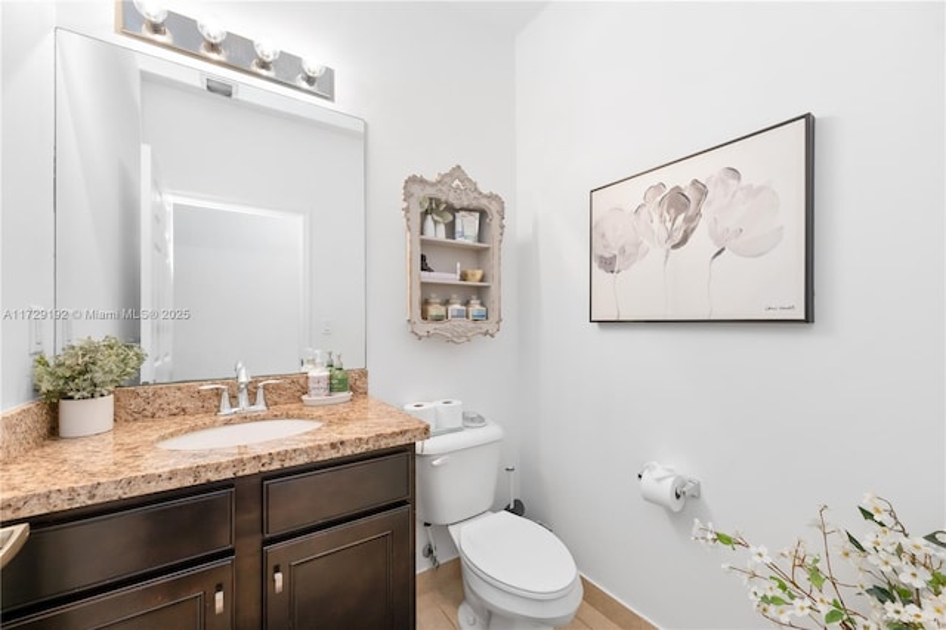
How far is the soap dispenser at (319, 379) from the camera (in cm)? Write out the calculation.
Edges: (318, 355), (318, 398)
Physical span ≈ 16.1 cm
Apparent span = 398 - 355 = 43 px
Focal length ≈ 420 px
Distance = focal length * physical span / apparent span = 420 * 16.1 / 43 = 157.3 cm
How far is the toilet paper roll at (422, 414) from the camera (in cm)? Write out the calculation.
Edges: (405, 404), (436, 429)
Physical span ≈ 16.5 cm
Apparent span = sqrt((436 - 405)^2 + (429 - 404)^2) = 40 px
Distance = focal length * physical span / apparent span = 420 * 16.5 / 40 = 173.2 cm
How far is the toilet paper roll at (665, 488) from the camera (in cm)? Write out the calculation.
Edges: (638, 475), (686, 498)
Physical span ≈ 18.1 cm
Apparent span = sqrt((686 - 638)^2 + (498 - 475)^2) = 53 px
Distance = focal length * physical span / apparent span = 420 * 18.1 / 53 = 143.4 cm
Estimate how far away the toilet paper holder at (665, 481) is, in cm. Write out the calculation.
Edges: (637, 477), (700, 495)
Physical span ≈ 22.2 cm
Apparent span = sqrt((700 - 637)^2 + (495 - 477)^2) = 66 px
Distance = focal length * physical span / apparent span = 420 * 22.2 / 66 = 141.3 cm
